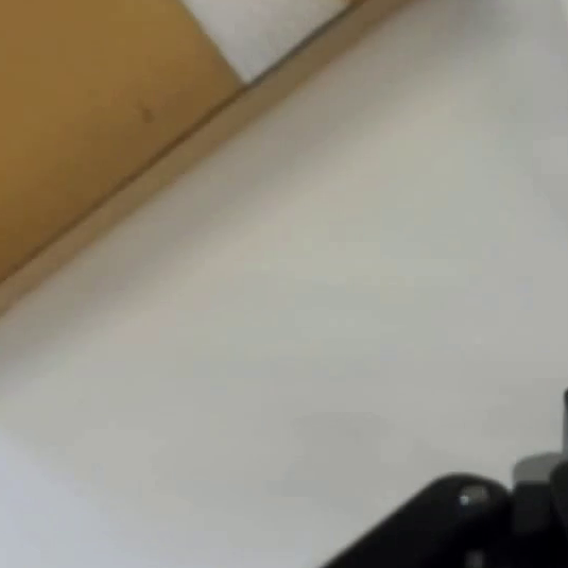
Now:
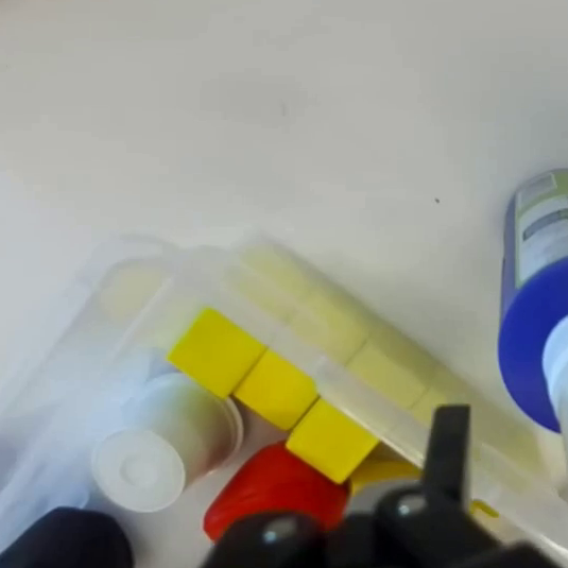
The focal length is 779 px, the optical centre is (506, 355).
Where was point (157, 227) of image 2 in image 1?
[231, 548]
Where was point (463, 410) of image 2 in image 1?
on the gripper
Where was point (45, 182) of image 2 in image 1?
[121, 505]
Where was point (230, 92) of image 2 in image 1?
[299, 422]
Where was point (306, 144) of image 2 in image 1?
[379, 470]
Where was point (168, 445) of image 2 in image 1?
out of view
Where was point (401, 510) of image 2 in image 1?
on the gripper
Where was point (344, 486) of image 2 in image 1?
out of view
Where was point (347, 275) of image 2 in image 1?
out of view
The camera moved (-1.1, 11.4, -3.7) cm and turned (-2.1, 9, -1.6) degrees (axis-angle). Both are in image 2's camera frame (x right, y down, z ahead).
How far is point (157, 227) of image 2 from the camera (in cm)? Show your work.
In image 1: (231, 548)
Lens distortion: small
Corrected for the turn = (231, 548) rotated by (2.1, -9, 1.6) degrees = (82, 521)
Parallax in y = 521 - 227 = 294 px
Pixels from centre = 521 - 355 = 166 px
Depth = (focal length * move down - pixels from centre * move ahead) / parallax = (779 * 11.4 - 166 * (-3.7)) / 294 = (8880.6 - (-614.2)) / 294 = 9494.8 / 294 = 32.3 cm
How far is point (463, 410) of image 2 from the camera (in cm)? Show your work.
In image 1: it moves with the camera, so can't triangulate
Estimated depth ≈ 15.5 cm
